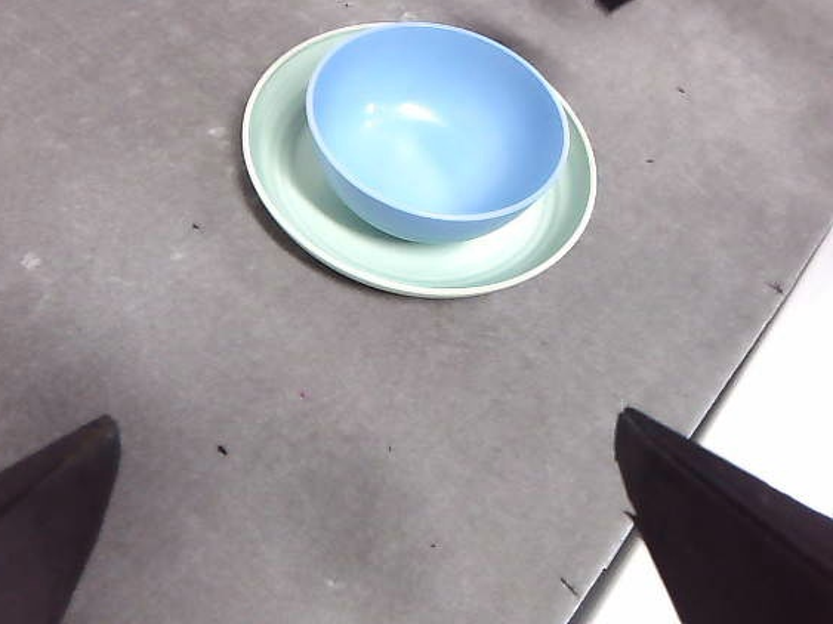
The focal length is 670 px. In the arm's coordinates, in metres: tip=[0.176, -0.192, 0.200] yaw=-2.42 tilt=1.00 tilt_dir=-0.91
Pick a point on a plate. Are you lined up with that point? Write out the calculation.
Plate: pixel (293, 187)
Going straight down, the gripper lands at: (329, 614)
Offset right in the image ≈ -0.028 m
Offset up in the image ≈ 0.204 m
Image right, in the arm's axes = (cos(yaw), sin(yaw)) = (cos(-2.42), sin(-2.42)) = (-0.751, -0.661)
Image up, in the arm's axes = (-sin(yaw), cos(yaw)) = (0.661, -0.751)
Move = offset right × image right + offset up × image up = -0.028 × (-0.751, -0.661) + 0.204 × (0.661, -0.751) = (0.156, -0.135) m
New position = tip + move = (0.176, -0.192) + (0.156, -0.135) = (0.332, -0.327) m
Distance to move = √(0.156² + (-0.135)²) = 0.206 m
Lined up (within 0.02 m)? 0.206 ≥ 0.02, so no
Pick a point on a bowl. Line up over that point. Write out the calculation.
Bowl: pixel (434, 129)
Going straight down, the gripper lands at: (329, 614)
Offset right in the image ≈ 0.052 m
Offset up in the image ≈ 0.259 m
Image right, in the arm's axes = (cos(yaw), sin(yaw)) = (cos(-2.42), sin(-2.42)) = (-0.751, -0.661)
Image up, in the arm's axes = (-sin(yaw), cos(yaw)) = (0.661, -0.751)
Move = offset right × image right + offset up × image up = 0.052 × (-0.751, -0.661) + 0.259 × (0.661, -0.751) = (0.132, -0.229) m
New position = tip + move = (0.176, -0.192) + (0.132, -0.229) = (0.308, -0.421) m
Distance to move = √(0.132² + (-0.229)²) = 0.264 m
Lined up to begin with (within 0.02 m)? 0.264 ≥ 0.02, so no
